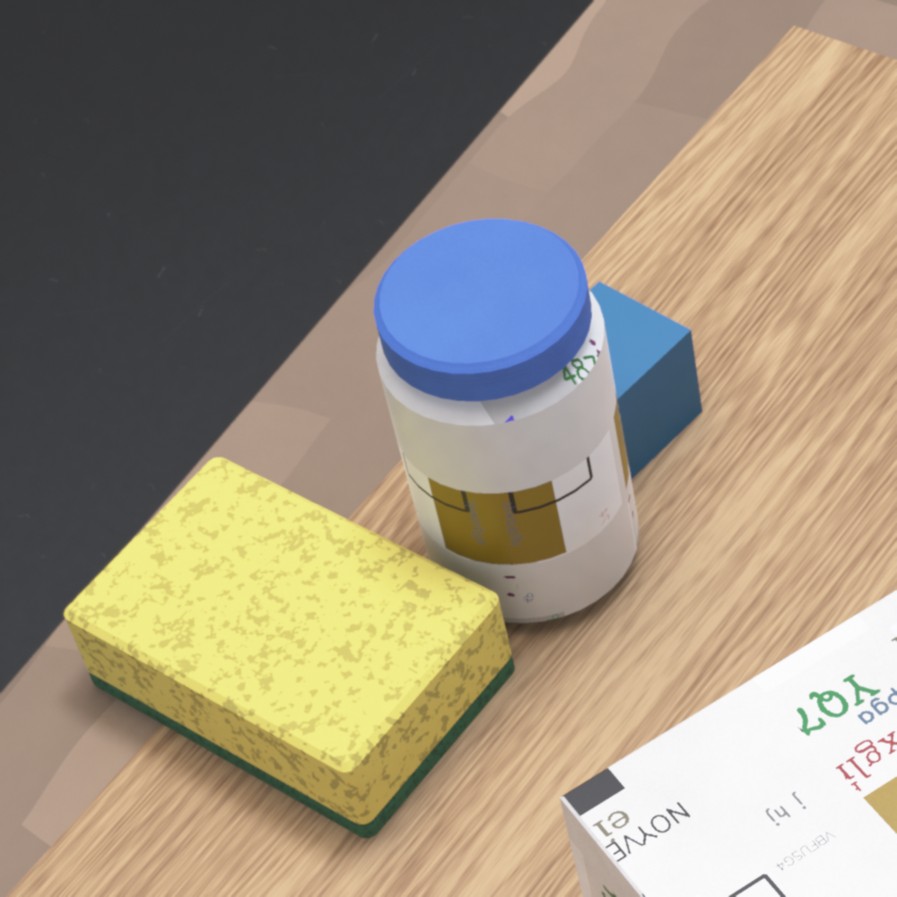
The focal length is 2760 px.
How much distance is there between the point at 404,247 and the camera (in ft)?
3.074

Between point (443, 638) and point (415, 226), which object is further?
point (415, 226)

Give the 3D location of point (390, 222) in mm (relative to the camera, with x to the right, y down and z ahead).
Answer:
(-45, -175, 2140)

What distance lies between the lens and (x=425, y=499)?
0.789 metres

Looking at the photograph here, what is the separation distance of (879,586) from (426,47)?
151.6cm

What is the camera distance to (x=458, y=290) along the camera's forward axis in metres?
0.756

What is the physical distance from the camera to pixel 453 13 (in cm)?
229.5

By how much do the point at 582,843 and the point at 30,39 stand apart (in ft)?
5.746

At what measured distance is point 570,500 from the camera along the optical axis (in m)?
0.779

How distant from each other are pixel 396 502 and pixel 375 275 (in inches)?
4.05

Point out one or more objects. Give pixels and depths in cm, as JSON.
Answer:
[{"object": "sponge", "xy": [293, 644], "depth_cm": 78.3}]

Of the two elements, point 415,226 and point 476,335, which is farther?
point 415,226

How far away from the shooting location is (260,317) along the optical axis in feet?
6.867

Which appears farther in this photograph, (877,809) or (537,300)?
(537,300)

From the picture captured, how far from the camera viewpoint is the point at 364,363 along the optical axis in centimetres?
90.3

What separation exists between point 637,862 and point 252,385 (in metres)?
1.372

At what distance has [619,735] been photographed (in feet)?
2.585

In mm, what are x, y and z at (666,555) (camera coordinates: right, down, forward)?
(65, 32, 829)
